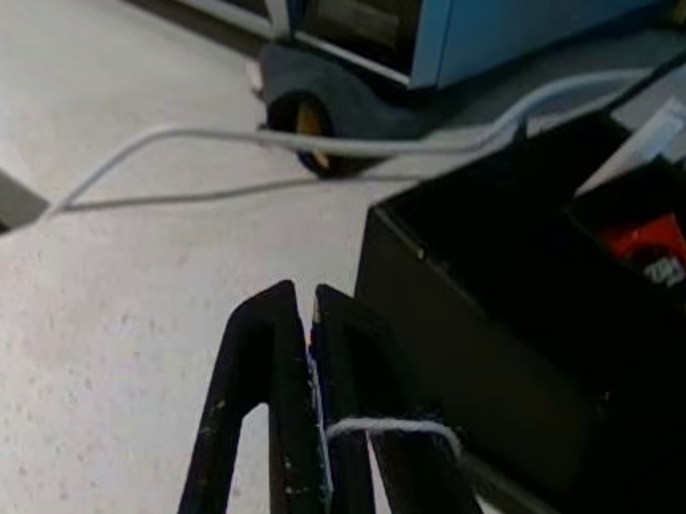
depth to the spot at pixel x=430, y=67 ... 66.2 centimetres
nearer of the spot at pixel x=70, y=269 and the spot at pixel x=97, y=385 ... The spot at pixel x=97, y=385
camera-to-spot at pixel x=596, y=231 distance ... 47.4 centimetres
depth to the spot at pixel x=354, y=414 ... 10.1 centimetres
true distance the spot at pixel x=406, y=93 to the spot at pixel x=97, y=385 ... 31.8 centimetres
estimated depth of the spot at pixel x=406, y=93 ... 67.9 centimetres
estimated depth of the spot at pixel x=637, y=75 ... 76.5 centimetres
